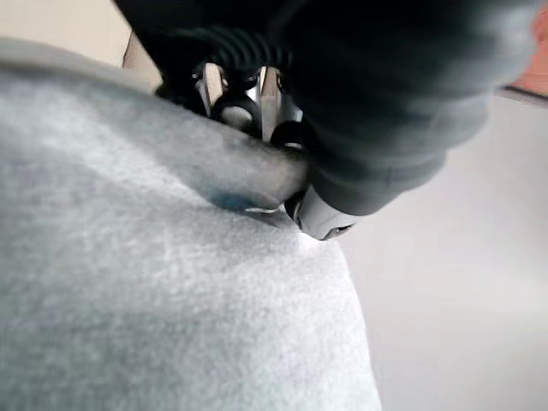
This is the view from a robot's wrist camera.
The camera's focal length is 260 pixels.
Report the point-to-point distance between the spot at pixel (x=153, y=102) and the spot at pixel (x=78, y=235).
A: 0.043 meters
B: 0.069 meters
A
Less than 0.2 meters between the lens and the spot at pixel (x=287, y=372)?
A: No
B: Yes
B
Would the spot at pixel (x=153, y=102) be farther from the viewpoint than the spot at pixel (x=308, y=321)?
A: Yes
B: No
B
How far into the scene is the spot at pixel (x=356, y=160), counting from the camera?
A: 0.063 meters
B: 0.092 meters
A
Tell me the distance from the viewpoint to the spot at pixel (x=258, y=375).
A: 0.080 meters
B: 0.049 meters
A
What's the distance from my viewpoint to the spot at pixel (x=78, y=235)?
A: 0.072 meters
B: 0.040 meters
A
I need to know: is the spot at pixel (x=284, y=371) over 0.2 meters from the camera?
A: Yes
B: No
B
